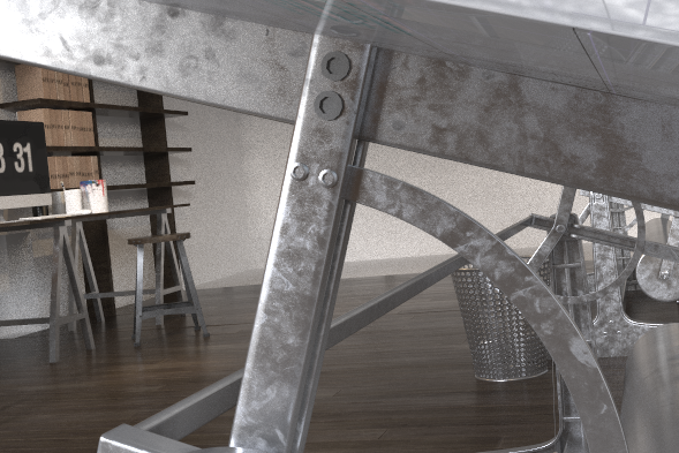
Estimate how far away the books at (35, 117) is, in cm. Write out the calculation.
Edge pixels: (46, 109), (46, 145)
True span ≈ 20.9 cm
Span in the image = 145 - 109 = 36 px
Focal length ≈ 1020 px
Depth = focal length * true span / span in the image = 1020 * 20.9 / 36 = 592.2 cm
